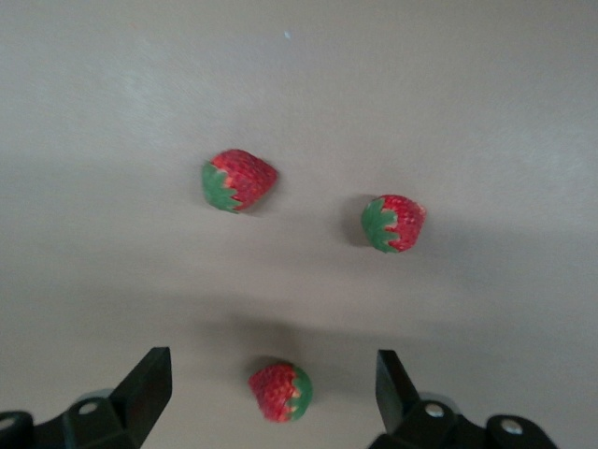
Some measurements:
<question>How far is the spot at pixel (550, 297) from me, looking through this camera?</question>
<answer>20.9 centimetres</answer>
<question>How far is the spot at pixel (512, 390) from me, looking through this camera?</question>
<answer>21.9 centimetres</answer>
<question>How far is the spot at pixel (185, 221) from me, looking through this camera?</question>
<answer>20.8 centimetres</answer>
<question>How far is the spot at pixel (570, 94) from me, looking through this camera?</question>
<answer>19.2 centimetres</answer>
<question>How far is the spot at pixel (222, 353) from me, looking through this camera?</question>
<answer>21.9 centimetres</answer>
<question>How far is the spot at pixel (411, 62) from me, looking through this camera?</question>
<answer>19.2 centimetres</answer>
